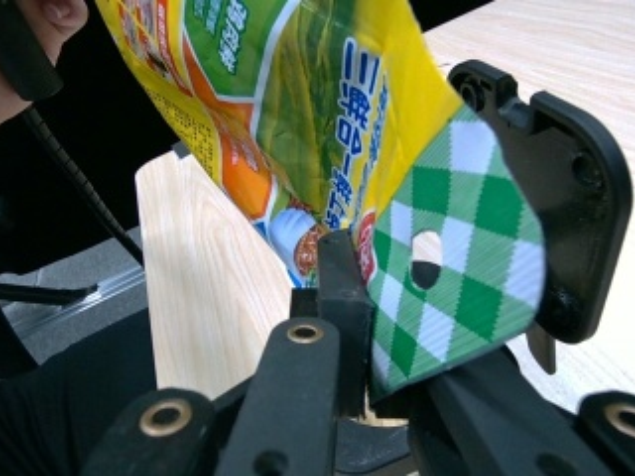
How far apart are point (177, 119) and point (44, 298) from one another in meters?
1.428

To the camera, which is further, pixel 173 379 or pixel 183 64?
pixel 173 379

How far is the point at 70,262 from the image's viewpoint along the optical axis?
1.574 metres

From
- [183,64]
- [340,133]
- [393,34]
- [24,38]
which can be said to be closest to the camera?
[393,34]

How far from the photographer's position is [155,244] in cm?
40.1

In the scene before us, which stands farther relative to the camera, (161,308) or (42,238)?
(42,238)

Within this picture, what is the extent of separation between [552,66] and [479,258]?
45.3cm

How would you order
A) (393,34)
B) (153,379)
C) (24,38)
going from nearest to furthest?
(393,34) → (24,38) → (153,379)

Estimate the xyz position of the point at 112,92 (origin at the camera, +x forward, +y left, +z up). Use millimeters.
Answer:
(1200, 575, 409)

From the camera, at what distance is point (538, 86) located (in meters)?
0.404

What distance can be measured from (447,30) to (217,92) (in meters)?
0.514

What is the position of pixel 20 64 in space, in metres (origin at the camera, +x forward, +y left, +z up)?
(0.223, 0.155, 0.091)

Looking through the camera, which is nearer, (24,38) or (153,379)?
(24,38)

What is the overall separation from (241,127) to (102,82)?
1233mm

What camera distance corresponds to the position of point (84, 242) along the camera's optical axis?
1.470m

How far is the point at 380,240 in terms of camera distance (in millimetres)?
80

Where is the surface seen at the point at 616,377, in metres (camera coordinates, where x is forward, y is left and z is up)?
(0.203, -0.142, -0.066)

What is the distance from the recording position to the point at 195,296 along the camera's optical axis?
0.332m

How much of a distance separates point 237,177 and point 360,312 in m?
0.114

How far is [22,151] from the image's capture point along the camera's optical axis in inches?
48.59

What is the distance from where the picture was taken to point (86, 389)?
392mm

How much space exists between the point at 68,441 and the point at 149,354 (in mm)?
93

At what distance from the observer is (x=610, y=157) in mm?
85
